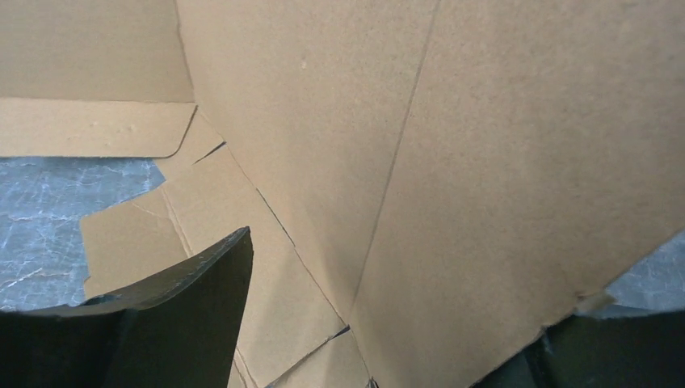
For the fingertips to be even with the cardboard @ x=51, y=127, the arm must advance 145 mm.
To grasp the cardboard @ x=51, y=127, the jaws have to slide left.
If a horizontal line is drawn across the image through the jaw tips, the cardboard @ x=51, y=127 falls above it.
